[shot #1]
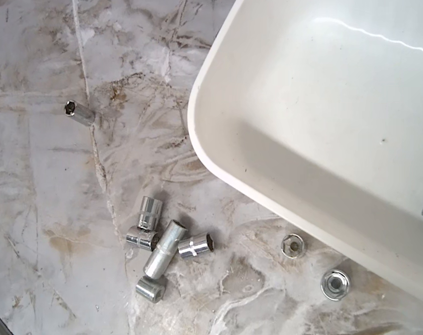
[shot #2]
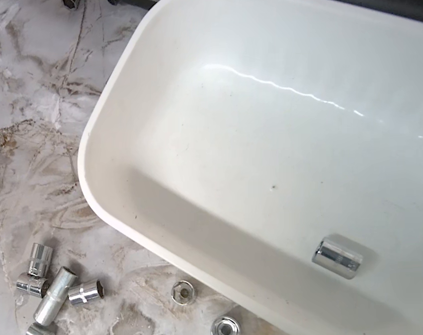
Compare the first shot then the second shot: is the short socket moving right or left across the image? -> left
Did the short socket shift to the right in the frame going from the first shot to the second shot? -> no
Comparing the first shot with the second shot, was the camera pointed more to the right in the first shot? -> no
